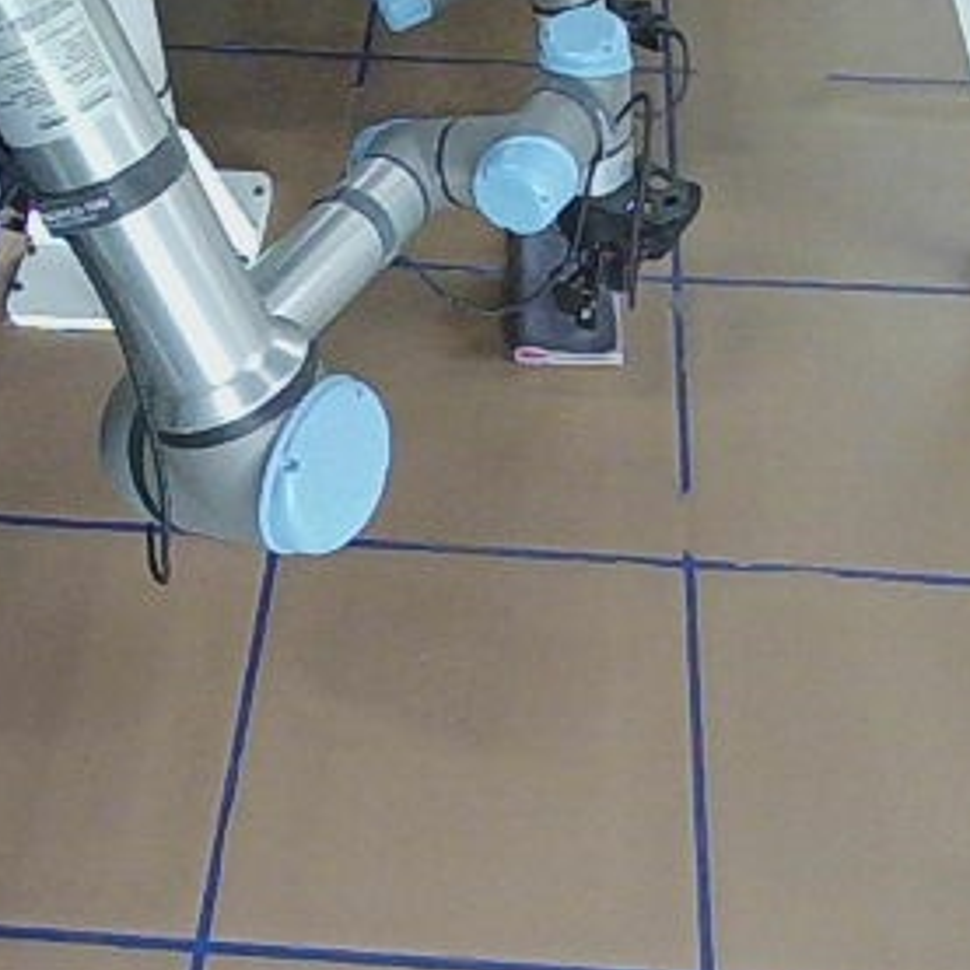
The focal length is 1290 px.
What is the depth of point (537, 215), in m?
1.055
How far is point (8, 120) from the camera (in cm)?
67.9
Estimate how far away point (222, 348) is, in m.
0.773
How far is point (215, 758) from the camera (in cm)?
111.8
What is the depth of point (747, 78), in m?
1.685
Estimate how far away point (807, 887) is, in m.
1.052
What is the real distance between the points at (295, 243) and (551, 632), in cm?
41.5
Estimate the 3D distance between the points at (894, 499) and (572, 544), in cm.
32.9
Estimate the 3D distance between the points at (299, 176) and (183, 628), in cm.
64.7
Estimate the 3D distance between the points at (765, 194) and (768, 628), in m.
0.631
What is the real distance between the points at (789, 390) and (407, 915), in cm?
69.6
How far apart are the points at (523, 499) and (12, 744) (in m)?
0.528
